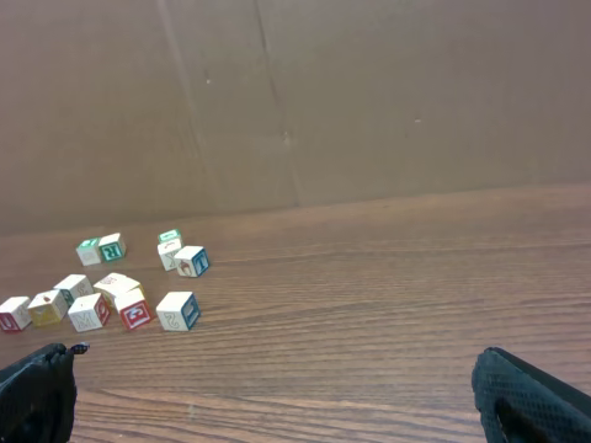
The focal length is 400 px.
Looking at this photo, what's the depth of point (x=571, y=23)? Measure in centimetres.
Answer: around 47.8 cm
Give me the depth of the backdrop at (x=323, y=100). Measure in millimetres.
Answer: around 575 mm
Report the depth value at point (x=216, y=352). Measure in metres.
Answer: around 0.380 m
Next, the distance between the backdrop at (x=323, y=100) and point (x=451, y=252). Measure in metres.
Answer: around 0.278 m
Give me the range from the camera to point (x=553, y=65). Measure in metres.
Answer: around 0.501 m
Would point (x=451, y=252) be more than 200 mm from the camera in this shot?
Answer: yes
